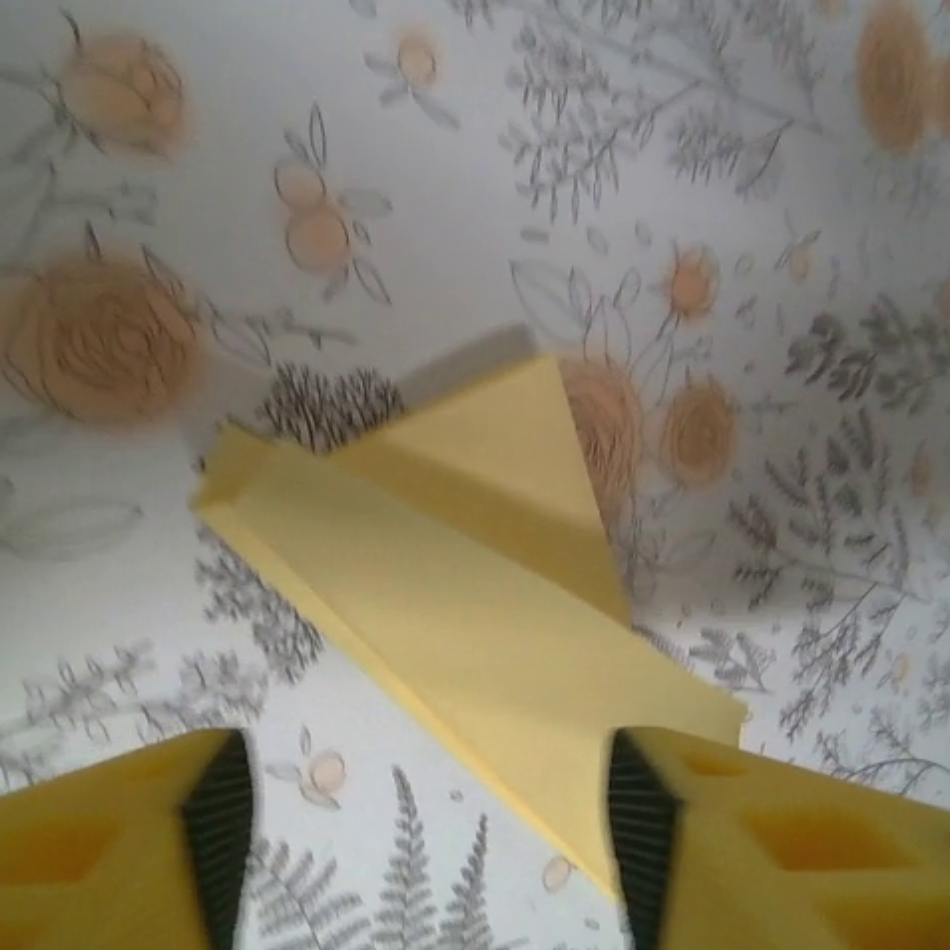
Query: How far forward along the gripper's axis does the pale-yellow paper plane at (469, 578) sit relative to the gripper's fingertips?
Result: 6.6 centimeters
